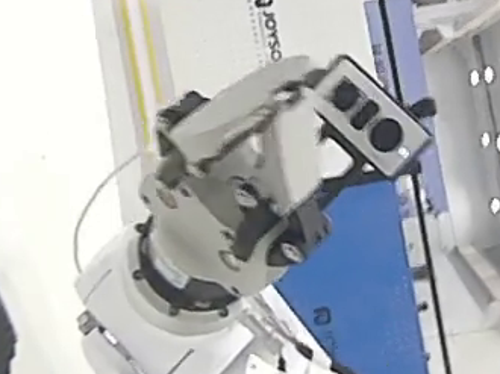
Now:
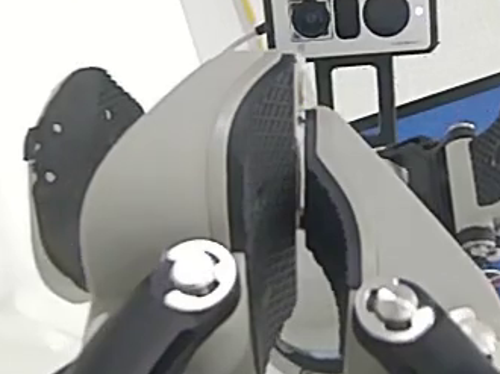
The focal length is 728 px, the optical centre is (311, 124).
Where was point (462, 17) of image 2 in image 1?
hidden
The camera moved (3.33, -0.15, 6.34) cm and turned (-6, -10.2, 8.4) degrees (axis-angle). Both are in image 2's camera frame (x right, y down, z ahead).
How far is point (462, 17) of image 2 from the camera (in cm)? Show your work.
In image 1: hidden, so can't triangulate
Depth by eye ≈ 305.2 cm
